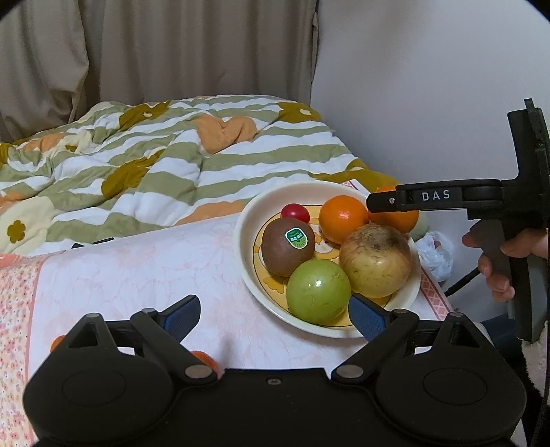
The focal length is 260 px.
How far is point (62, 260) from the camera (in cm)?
23.6
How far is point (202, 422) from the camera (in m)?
0.044
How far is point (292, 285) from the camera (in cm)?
20.9
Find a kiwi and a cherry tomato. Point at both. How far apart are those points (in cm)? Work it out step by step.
Kiwi: pixel (287, 239), depth ≈ 23.5 cm
Cherry tomato: pixel (293, 210), depth ≈ 28.5 cm
Difference in the image plane ≈ 3.4 cm
Depth difference = 28.5 − 23.5 = 5.0 cm
Straight-line distance = √(difference in the image plane² + depth difference²) = √(3.4² + 5.0²) = 6.0 cm
